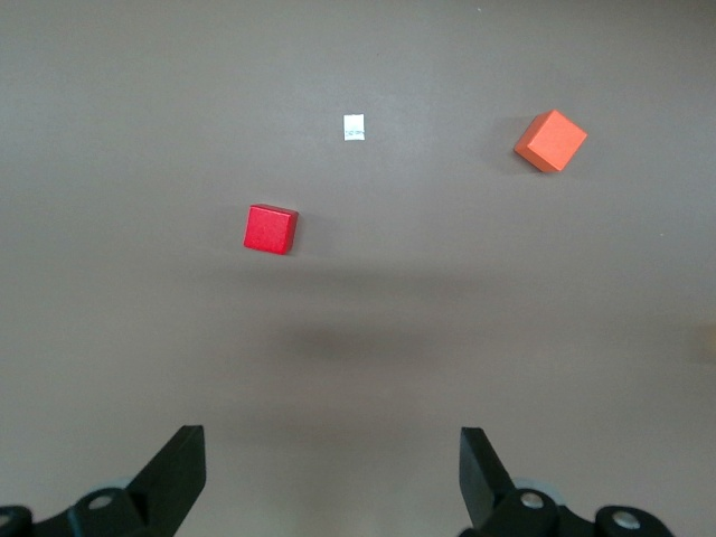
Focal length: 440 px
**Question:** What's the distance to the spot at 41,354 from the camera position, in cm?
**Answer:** ~58.5 centimetres

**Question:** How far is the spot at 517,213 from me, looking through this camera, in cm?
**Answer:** ~54.1 centimetres

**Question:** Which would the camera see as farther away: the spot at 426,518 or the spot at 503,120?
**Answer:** the spot at 426,518

